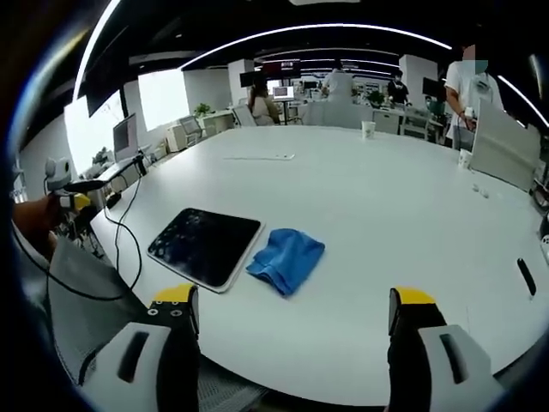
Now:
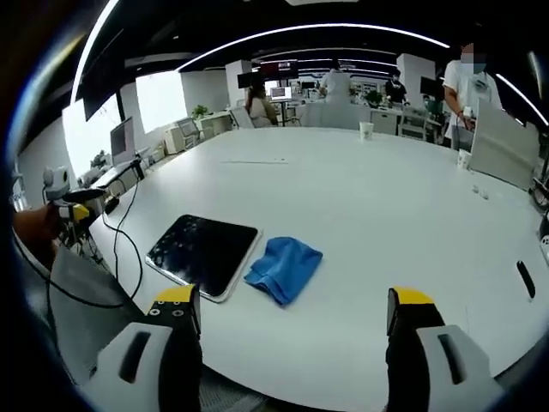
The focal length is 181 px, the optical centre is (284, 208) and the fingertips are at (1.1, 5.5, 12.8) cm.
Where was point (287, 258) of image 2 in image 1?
[290, 249]
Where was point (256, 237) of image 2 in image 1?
[259, 229]
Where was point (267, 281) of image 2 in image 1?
[269, 271]
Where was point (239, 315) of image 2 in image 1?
[241, 305]
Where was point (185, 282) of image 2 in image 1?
[186, 274]
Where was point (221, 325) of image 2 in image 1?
[222, 316]
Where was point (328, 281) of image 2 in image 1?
[330, 273]
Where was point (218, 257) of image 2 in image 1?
[220, 249]
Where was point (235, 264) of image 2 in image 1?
[237, 256]
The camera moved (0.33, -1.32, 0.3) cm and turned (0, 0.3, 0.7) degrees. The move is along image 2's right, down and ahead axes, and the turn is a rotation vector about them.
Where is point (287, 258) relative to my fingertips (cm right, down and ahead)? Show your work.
In image 1: (290, 249)
Lens distortion: small
Corrected for the turn = (290, 249) rotated by (0, -0.3, -0.7) degrees = (290, 249)
Disparity in y = 249 − 258 = -9 px, too small to triangulate
Depth by eye ≈ 26.3 cm
Right of the camera = (x − centre x) × depth / focal length = (287 − 284) × 26.3 / 181 = 0.4 cm
Down from the camera = (y − centre y) × depth / focal length = (258 − 208) × 26.3 / 181 = 7.3 cm
From the fingertips = (right, down, depth) − fingertips = (0.4, 7.3, 26.3) − (1.1, 5.5, 12.8) = (-0.7, 1.8, 13.5) cm
Between the fingers? no
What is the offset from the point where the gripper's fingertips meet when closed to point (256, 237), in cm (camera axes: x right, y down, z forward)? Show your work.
In image 1: (259, 229)
Lens distortion: small
Corrected for the turn = (259, 229) rotated by (0, -0.3, -0.7) degrees = (258, 229)
Disparity in y = 229 − 237 = -8 px, too small to triangulate
Depth by eye ≈ 32.8 cm
Right of the camera = (x − centre x) × depth / focal length = (256 − 284) × 32.8 / 181 = -5.1 cm
Down from the camera = (y − centre y) × depth / focal length = (237 − 208) × 32.8 / 181 = 5.3 cm
From the fingertips = (right, down, depth) − fingertips = (-5.1, 5.3, 32.8) − (1.1, 5.5, 12.8) = (-6.2, -0.2, 20.0) cm
Between the fingers? no
